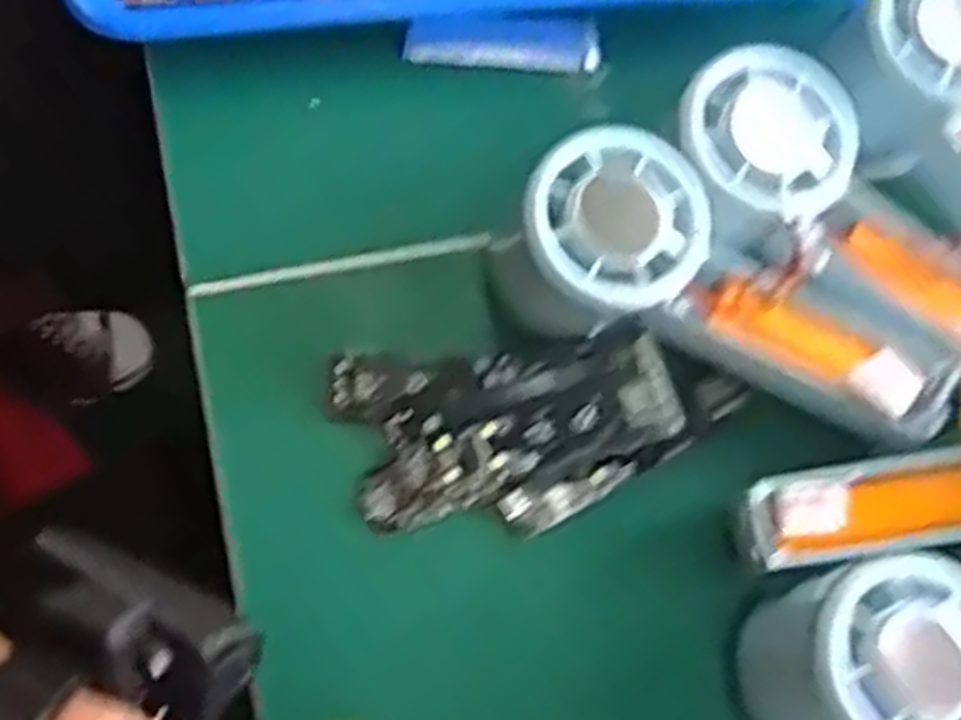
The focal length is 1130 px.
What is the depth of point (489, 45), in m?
0.429
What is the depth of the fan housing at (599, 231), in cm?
37.7
